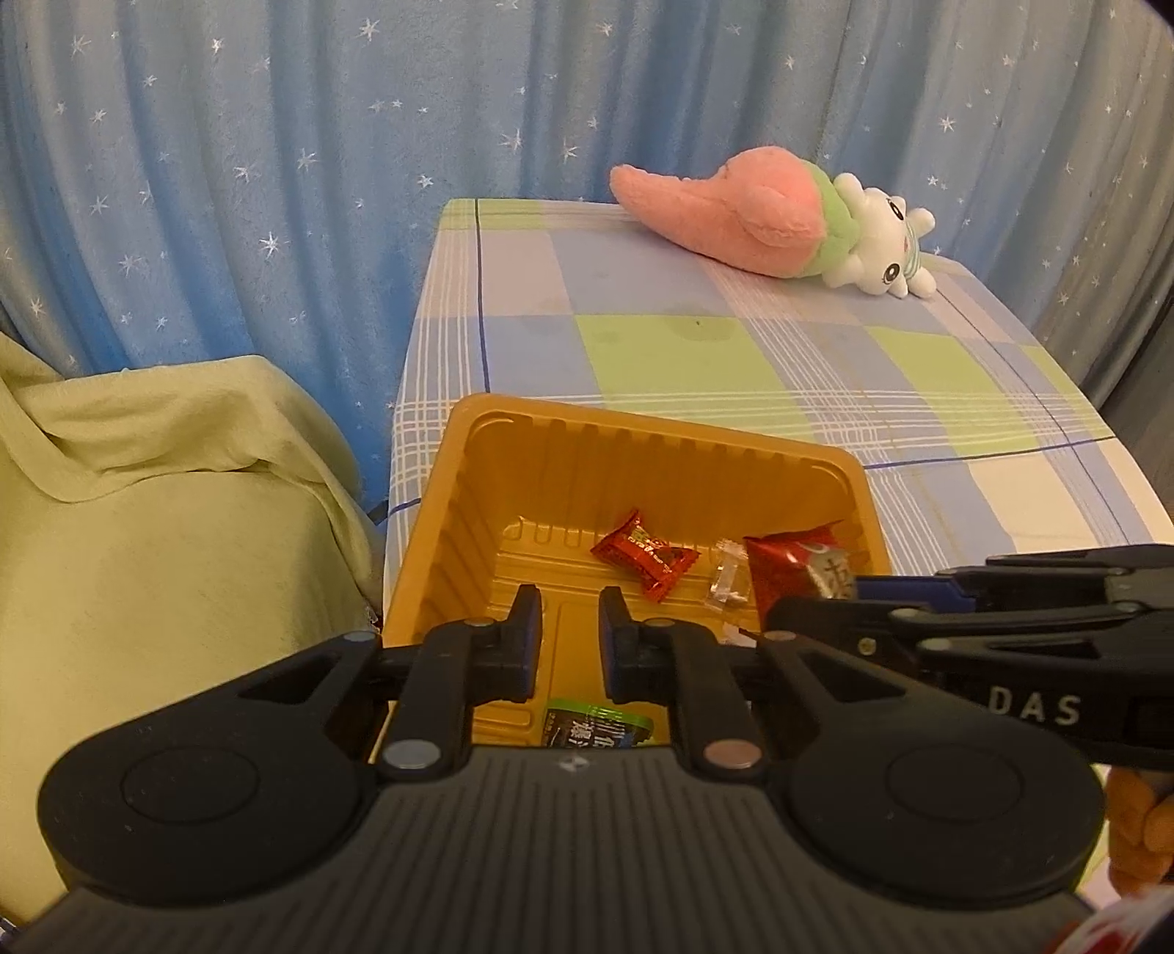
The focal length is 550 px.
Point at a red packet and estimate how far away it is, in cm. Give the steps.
Position in the image: (629, 548)
Endpoints: (616, 530), (678, 579)
Apparent size = sqrt((678 - 616)^2 + (579 - 530)^2) = 79 px
Physical size ≈ 4.1 cm
Distance from the camera = focal length * physical size / apparent size = 550 * 4.1 / 79 = 28.5 cm
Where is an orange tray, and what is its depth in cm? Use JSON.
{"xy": [527, 481], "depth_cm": 28.0}
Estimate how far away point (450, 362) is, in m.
0.377
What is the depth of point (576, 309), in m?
0.437
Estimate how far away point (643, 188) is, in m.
0.498
